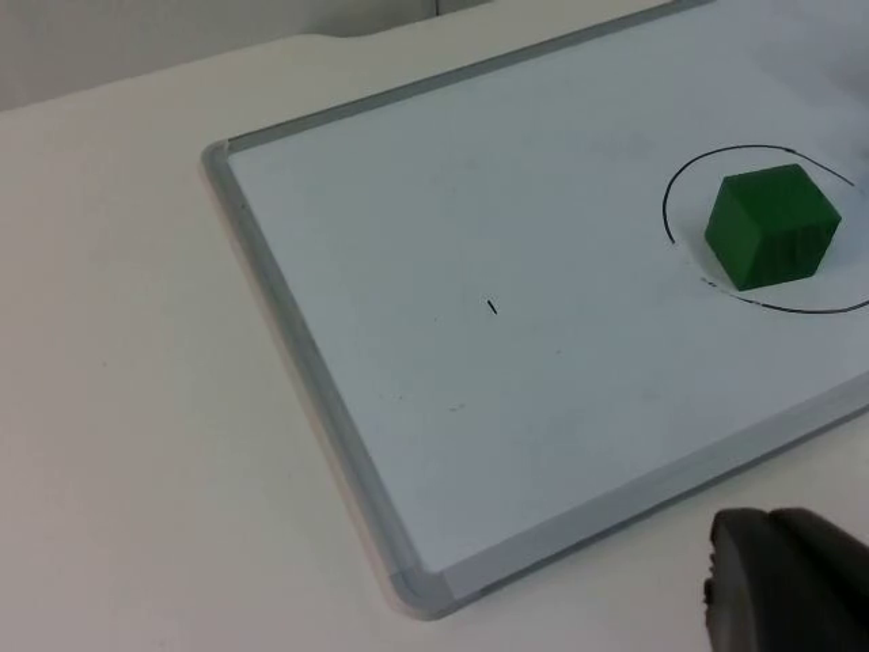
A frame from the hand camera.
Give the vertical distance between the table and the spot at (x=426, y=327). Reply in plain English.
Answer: The spot at (x=426, y=327) is 0 millimeters above the table.
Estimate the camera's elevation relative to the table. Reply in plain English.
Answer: The lens's height over the table is 381 millimeters.
